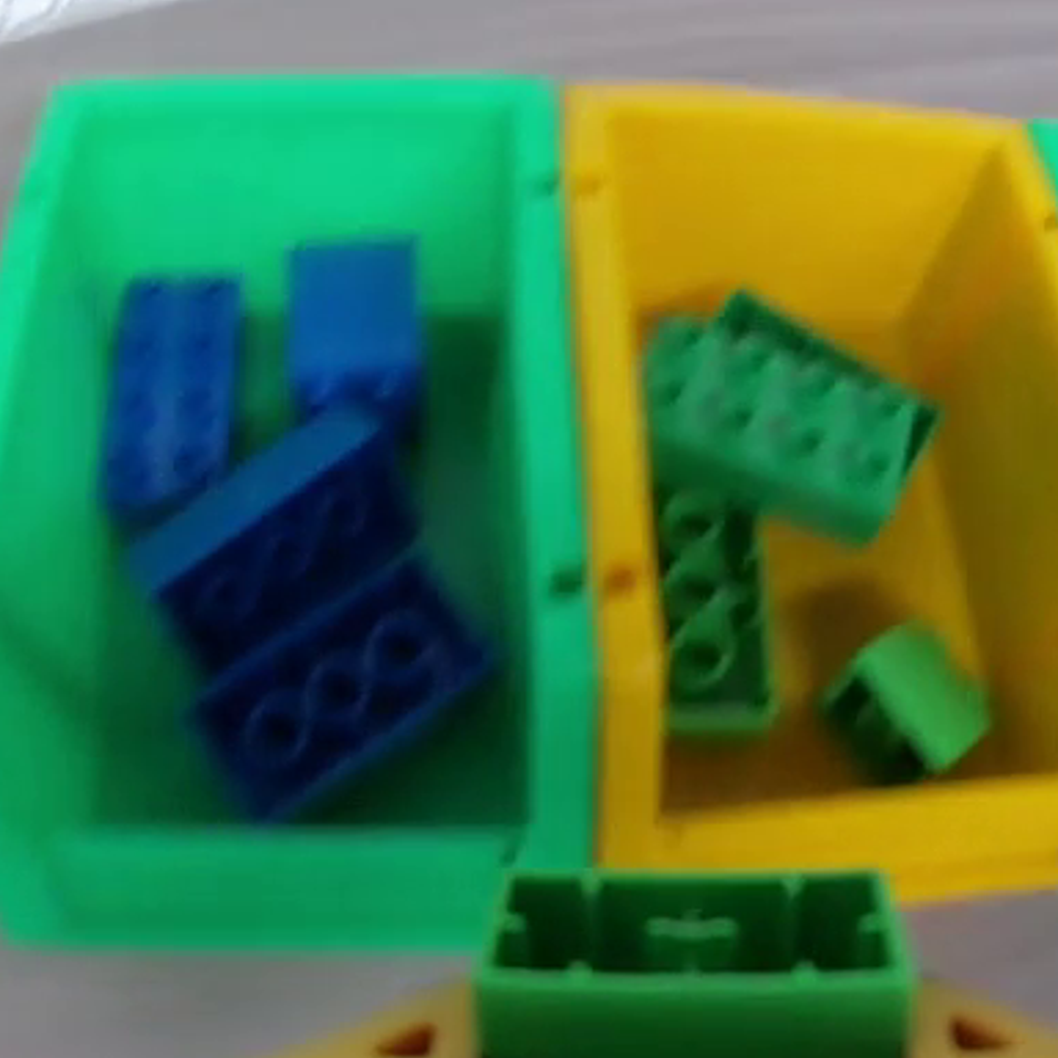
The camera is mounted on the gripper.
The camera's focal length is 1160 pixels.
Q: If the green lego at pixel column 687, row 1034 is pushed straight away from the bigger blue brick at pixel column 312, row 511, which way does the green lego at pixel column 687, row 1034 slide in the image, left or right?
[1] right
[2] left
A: 1
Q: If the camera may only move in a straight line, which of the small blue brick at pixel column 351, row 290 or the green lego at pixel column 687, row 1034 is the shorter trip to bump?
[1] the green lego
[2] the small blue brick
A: 1
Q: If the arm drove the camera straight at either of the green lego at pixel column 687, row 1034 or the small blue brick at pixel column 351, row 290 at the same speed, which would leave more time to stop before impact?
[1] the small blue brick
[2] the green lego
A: 1
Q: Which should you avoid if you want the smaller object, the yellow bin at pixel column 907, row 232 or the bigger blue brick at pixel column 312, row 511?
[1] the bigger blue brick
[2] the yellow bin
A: 2
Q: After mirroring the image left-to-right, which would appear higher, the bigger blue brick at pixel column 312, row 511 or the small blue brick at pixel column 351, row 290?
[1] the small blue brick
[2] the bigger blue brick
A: 1
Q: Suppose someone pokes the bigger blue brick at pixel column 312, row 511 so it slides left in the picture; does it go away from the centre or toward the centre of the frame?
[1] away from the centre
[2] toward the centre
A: 1
